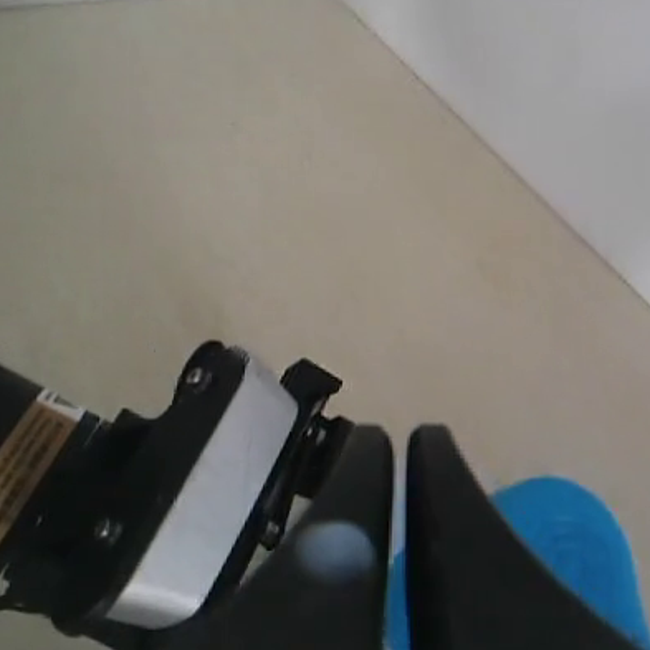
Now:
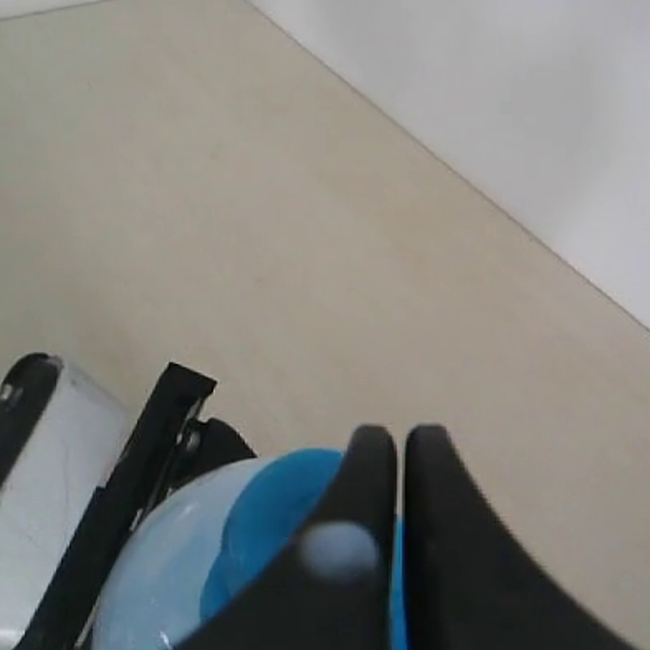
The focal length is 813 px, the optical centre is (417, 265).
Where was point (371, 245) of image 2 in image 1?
[458, 263]
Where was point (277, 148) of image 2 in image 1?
[372, 156]
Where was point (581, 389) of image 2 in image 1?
out of view
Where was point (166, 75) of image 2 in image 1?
[270, 73]
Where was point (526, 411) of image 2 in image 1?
[601, 443]
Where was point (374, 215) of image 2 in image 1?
[462, 233]
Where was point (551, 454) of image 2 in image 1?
[623, 489]
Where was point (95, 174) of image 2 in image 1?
[202, 165]
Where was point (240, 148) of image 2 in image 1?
[338, 153]
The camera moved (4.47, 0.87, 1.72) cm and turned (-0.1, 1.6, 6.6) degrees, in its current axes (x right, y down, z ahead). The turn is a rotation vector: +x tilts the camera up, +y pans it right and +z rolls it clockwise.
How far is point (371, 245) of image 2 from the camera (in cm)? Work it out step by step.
Match in image 1: (458, 263)
Lens distortion: small
Corrected for the turn = (458, 263) rotated by (0.1, -1.6, -6.6) degrees = (435, 258)
Parallax in x = 435 - 371 = 64 px
Pixels from centre = 435 - 417 = 18 px
Depth = (focal length · move right - pixels from centre · move ahead) / parallax = (813 · 4.47 - 18 · 1.72) / 64 = (3634.11 - 30.96) / 64 = 3603.15 / 64 = 56.3 cm
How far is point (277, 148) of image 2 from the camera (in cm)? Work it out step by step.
Match in image 1: (372, 156)
Lens distortion: small
Corrected for the turn = (372, 156) rotated by (0.1, -1.6, -6.6) degrees = (337, 162)
Parallax in x = 337 - 277 = 60 px
Pixels from centre = 337 - 417 = -80 px
Depth = (focal length · move right - pixels from centre · move ahead) / parallax = (813 · 4.47 - (-80) · 1.72) / 60 = (3634.11 - (-137.6)) / 60 = 3771.71 / 60 = 62.9 cm
